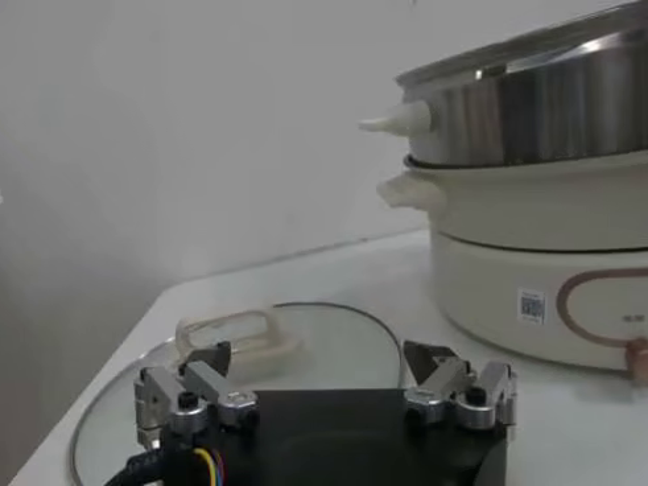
nearer of the surface at (x=370, y=365) and the surface at (x=67, y=33)	surface at (x=370, y=365)
the surface at (x=67, y=33) to the surface at (x=442, y=131) straight line (mm)	566
range the surface at (x=53, y=167) to the surface at (x=298, y=188) (mm)	377
the surface at (x=268, y=119) vs the surface at (x=442, y=131) farther	surface at (x=268, y=119)
the surface at (x=273, y=112) depth (mm)	640
distance camera to the surface at (x=298, y=188) (mm)	674
the surface at (x=53, y=167) z distance from camera (mm)	634
point-to-point distance the surface at (x=268, y=119)–the surface at (x=273, y=112) (mm)	12
